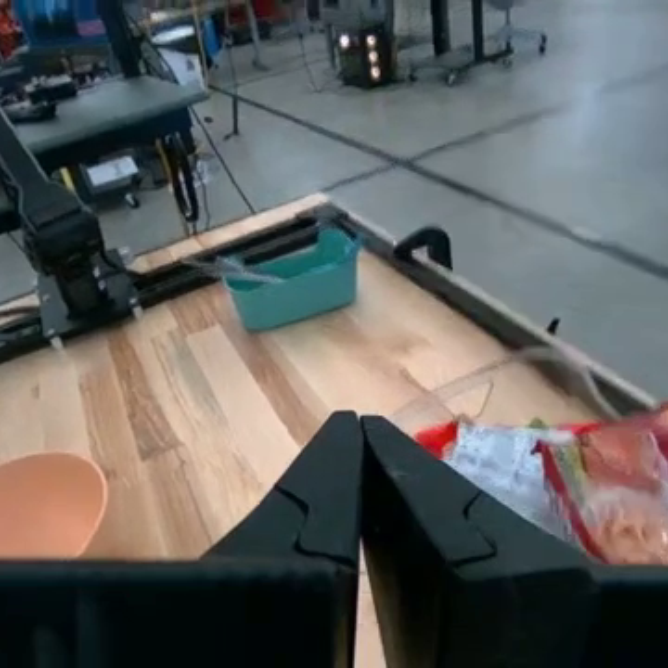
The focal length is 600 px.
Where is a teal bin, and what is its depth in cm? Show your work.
Pixel: (323, 286)
Edge pixels: (235, 309), (357, 258)
Size in the image = √((357 - 235)² + (309 - 258)²) = 132 px
True size ≈ 14.7 cm
Depth = focal length · true size / size in the image = 600 · 14.7 / 132 = 66.8 cm
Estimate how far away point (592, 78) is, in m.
4.164
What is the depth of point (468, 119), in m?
3.921
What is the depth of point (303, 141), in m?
4.171
